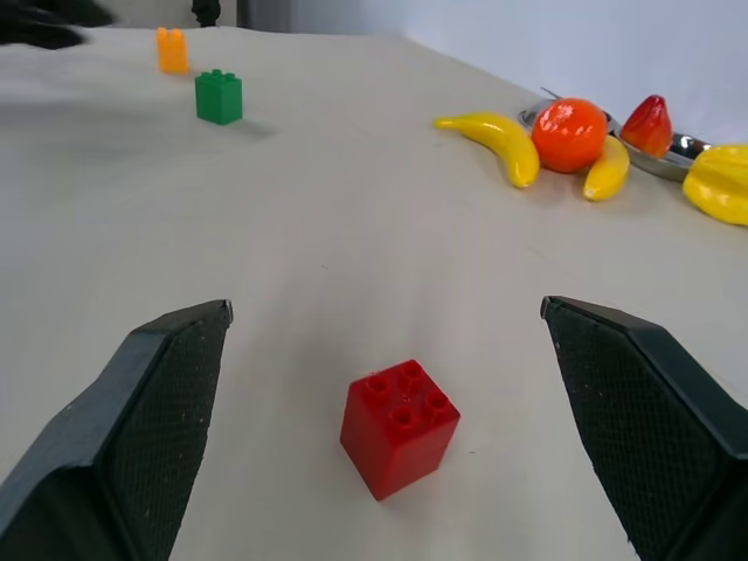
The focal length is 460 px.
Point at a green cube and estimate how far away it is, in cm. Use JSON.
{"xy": [216, 88], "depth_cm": 42.8}
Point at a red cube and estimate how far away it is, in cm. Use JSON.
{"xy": [401, 420], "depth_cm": 17.1}
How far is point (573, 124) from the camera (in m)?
0.47
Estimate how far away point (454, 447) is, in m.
0.21
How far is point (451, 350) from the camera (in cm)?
25.7
